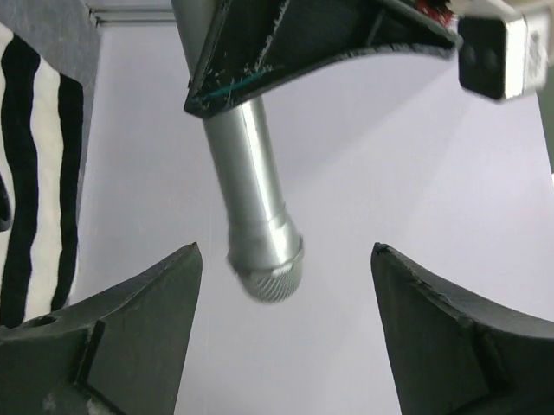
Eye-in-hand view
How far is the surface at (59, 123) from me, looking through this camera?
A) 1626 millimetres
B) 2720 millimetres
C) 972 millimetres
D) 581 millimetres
D)
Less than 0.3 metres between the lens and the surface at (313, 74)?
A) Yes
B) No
B)
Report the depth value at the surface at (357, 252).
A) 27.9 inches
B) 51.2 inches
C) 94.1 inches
A)
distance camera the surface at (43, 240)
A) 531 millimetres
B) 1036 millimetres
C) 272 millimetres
A)
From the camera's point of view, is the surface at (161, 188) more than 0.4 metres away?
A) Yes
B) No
A)
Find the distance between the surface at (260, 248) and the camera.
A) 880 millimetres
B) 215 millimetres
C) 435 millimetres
B)
